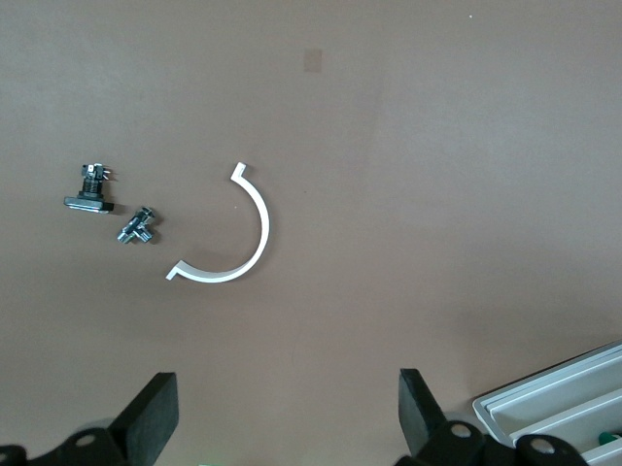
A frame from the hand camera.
### Order the point at (317, 32) and the point at (416, 450) by distance to the camera: which is closest?
The point at (416, 450) is closest.

### Camera distance of the point at (600, 237) in mm?
Maybe 553 mm.

### What is the depth value of the point at (459, 424) in mm?
106 mm.

### Camera-to-point at (370, 396) range in mm?
Depth: 595 mm.

